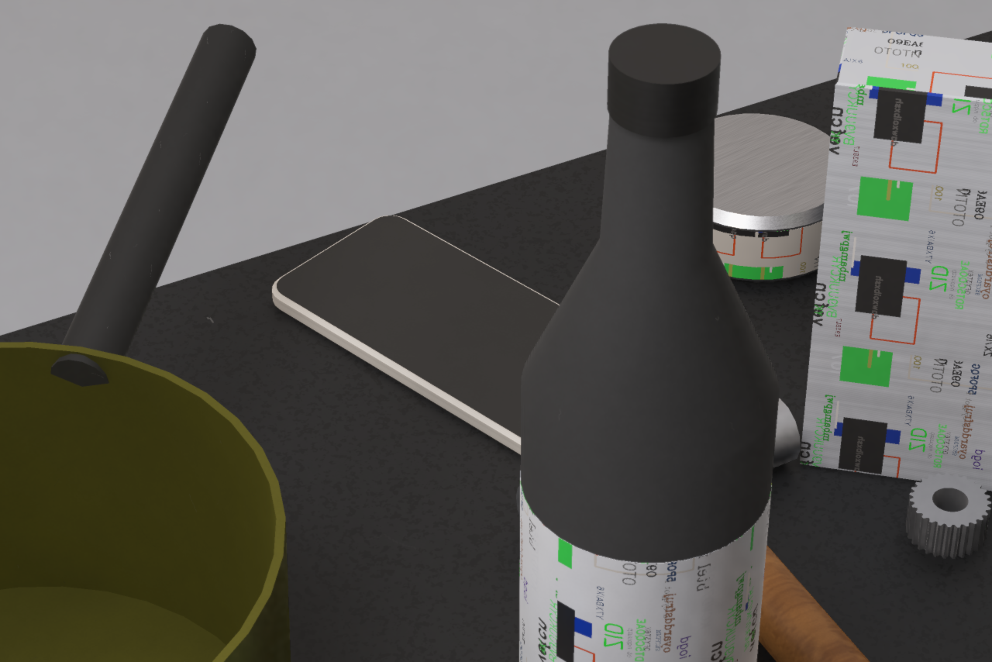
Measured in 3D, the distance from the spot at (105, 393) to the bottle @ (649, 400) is 0.24 m.
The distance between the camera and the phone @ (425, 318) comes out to 1.08 m.
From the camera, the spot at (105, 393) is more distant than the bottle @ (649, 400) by 0.17 m.
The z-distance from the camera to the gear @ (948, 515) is 0.97 m.
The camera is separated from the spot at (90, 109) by 2.51 m.
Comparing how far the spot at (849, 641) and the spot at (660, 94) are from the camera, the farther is the spot at (849, 641).
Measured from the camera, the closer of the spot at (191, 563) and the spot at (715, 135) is the spot at (191, 563).
